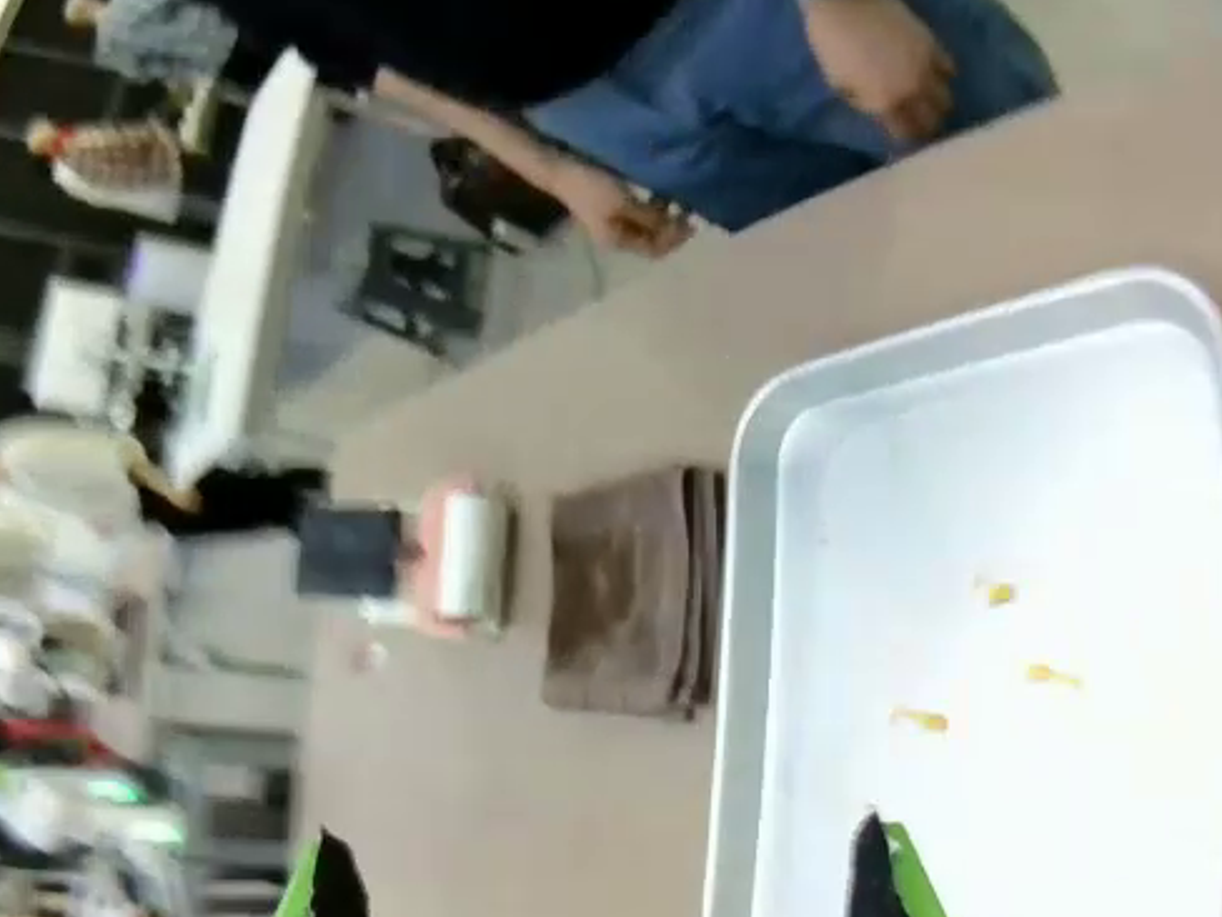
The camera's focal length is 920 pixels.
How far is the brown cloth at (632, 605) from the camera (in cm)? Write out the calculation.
True size ≈ 16.3 cm
Opposite edges: (628, 712), (639, 474)
Size in pixels = √((639 - 628)² + (712 - 474)²) = 238 px
Distance from the camera = focal length · true size / size in pixels = 920 · 16.3 / 238 = 63.0 cm
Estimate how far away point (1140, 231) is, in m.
0.348
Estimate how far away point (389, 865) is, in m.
0.888
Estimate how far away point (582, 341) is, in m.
0.726
